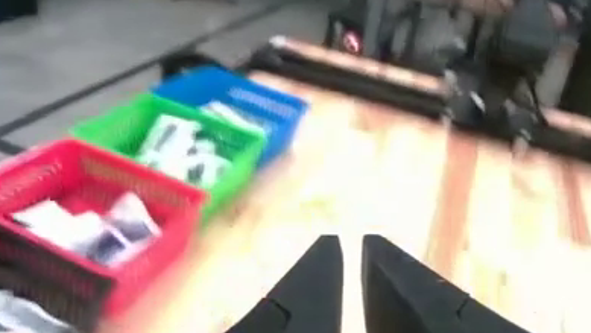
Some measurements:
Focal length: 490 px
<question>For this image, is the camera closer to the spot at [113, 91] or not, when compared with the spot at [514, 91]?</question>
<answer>No.</answer>
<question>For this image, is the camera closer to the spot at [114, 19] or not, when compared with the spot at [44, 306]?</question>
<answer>No.</answer>
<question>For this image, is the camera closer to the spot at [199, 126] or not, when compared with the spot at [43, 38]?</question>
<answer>Yes.</answer>
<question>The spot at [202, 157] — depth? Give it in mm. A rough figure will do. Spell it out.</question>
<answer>Four hundred seventy-four millimetres.</answer>
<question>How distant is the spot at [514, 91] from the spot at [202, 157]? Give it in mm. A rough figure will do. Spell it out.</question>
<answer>Four hundred fifty-four millimetres.</answer>
